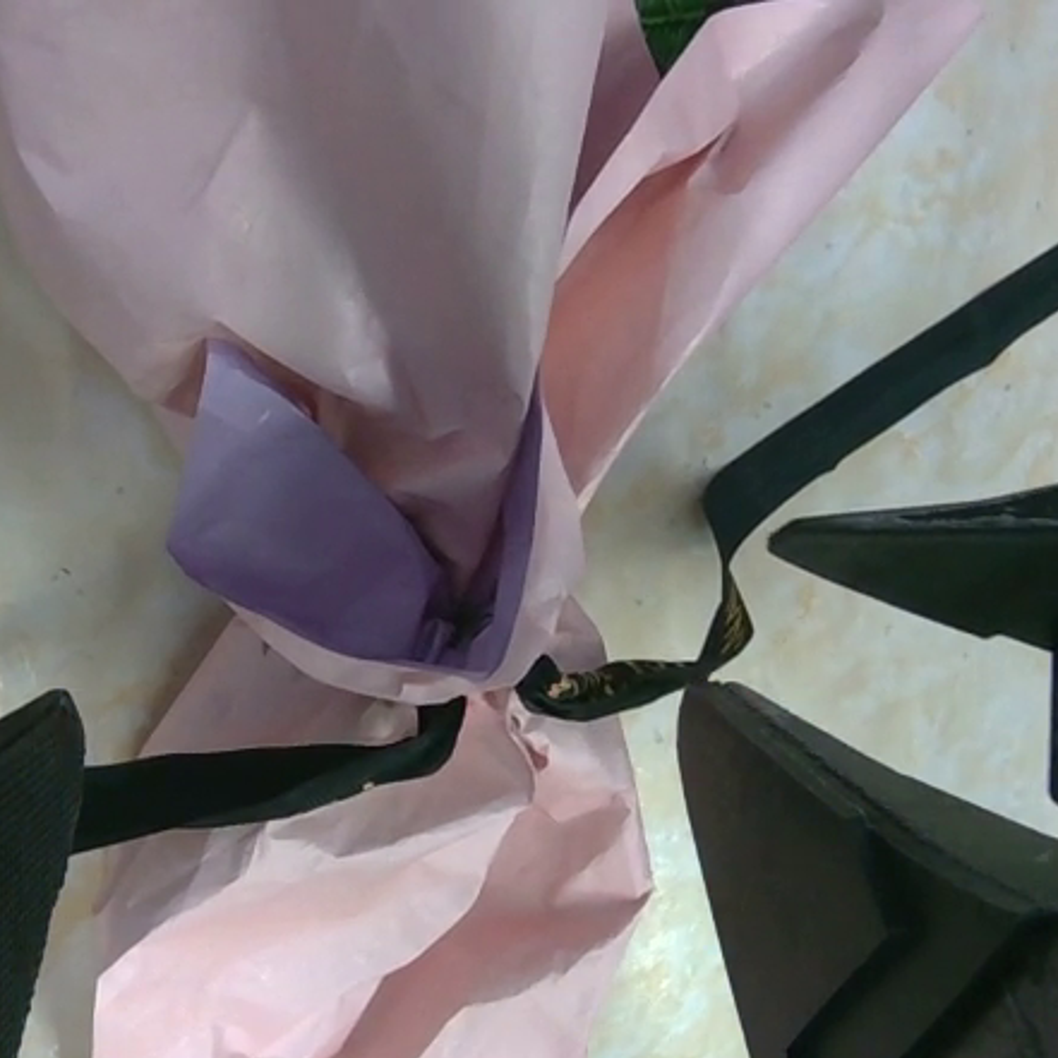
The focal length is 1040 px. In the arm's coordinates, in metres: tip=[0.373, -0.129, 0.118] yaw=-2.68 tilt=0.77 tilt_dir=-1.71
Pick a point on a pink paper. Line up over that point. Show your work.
Pink paper: at (409, 193)
Going straight down, the gripper lands at: (319, 657)
Error right in the picture ≈ 0.003 m
Error up in the picture ≈ 0.070 m
Picture right, in the arm's axes = (cos(yaw), sin(yaw)) = (cos(-2.68), sin(-2.68)) = (-0.895, -0.445)
Picture up, in the arm's axes = (-sin(yaw), cos(yaw)) = (0.445, -0.895)
Move = error right * picture right + error up * picture up = 0.003 * (-0.895, -0.445) + 0.070 * (0.445, -0.895) = (0.028, -0.064) m
Goal = tip + move = (0.373, -0.129) + (0.028, -0.064) = (0.401, -0.193) m
Distance to move = sqrt(0.028^2 + (-0.064)^2) = 0.070 m
Lined up to begin with (within 0.02 m)? 0.070 >= 0.02, so no
